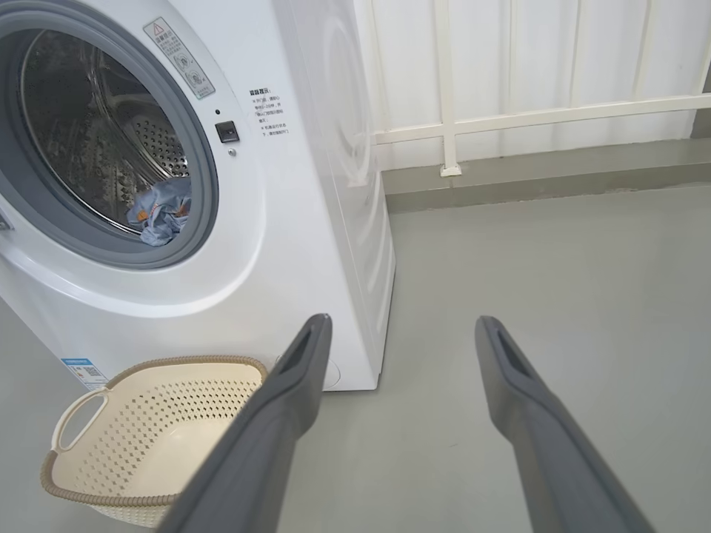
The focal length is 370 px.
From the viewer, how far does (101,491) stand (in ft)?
1.804

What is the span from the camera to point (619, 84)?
1.028 m

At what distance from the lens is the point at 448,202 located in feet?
3.873

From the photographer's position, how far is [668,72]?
0.981 m

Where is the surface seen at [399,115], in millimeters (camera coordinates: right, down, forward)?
(148, -498, 1185)

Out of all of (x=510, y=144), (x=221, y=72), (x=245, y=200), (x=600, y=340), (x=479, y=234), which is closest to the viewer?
(x=221, y=72)

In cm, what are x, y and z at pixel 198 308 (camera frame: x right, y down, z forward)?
(-23.0, 6.3, 56.0)

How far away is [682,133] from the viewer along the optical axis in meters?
1.111

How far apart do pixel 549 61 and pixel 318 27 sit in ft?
3.093

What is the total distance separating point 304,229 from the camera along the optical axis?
448mm

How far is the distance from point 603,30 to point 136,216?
4.232 ft

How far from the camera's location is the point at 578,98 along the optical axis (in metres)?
1.059

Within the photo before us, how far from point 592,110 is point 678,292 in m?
0.691

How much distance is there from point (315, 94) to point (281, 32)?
0.077 m

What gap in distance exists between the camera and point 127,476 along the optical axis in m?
0.592

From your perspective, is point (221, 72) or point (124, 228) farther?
point (124, 228)

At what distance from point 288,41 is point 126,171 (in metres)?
0.478

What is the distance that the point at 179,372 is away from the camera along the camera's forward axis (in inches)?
24.29

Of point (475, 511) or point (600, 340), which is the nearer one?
point (475, 511)

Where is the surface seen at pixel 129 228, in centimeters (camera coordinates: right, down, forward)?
(-36.3, -6.1, 61.4)

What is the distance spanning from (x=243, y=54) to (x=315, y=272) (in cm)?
25.3

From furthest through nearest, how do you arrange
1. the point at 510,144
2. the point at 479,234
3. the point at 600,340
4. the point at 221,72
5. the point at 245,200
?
the point at 510,144 → the point at 479,234 → the point at 600,340 → the point at 245,200 → the point at 221,72

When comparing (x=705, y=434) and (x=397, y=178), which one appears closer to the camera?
(x=705, y=434)
